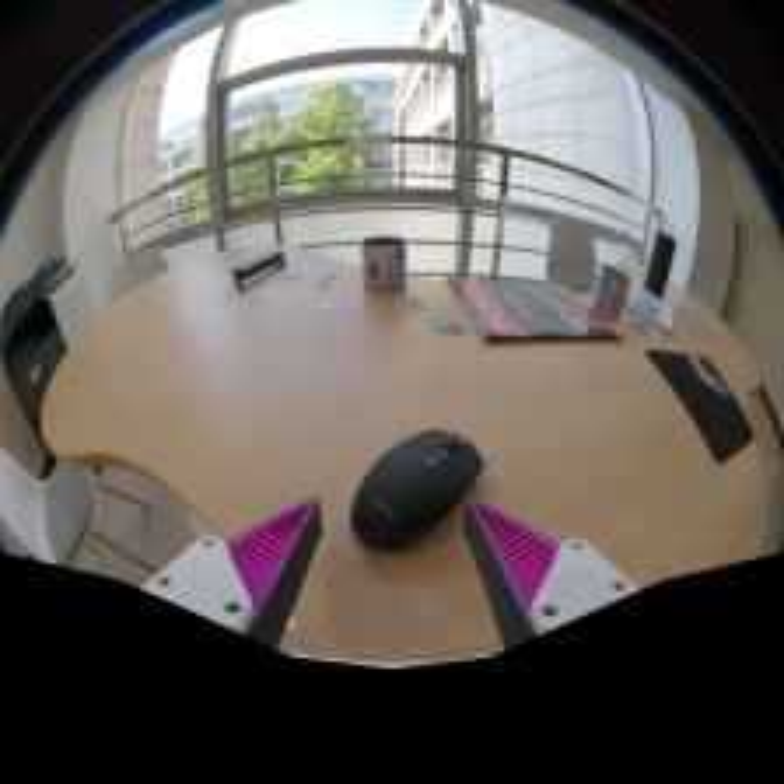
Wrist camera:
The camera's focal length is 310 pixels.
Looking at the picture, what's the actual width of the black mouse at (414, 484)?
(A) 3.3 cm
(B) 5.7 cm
(B) 5.7 cm

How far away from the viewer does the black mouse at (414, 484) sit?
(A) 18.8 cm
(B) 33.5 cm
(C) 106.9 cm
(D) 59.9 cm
(A) 18.8 cm

